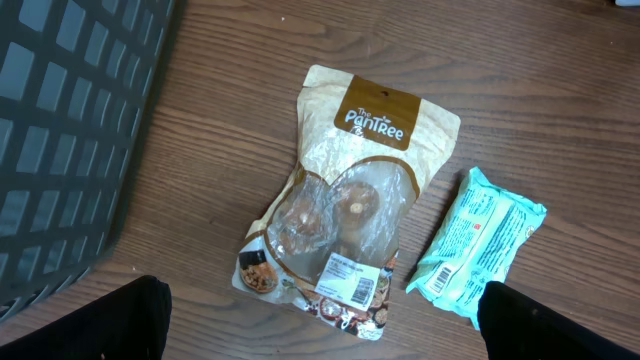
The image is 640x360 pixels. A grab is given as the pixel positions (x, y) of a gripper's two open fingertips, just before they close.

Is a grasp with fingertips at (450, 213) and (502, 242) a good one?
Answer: No

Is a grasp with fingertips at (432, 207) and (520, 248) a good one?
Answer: Yes

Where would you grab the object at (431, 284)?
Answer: [[413, 253], [494, 283]]

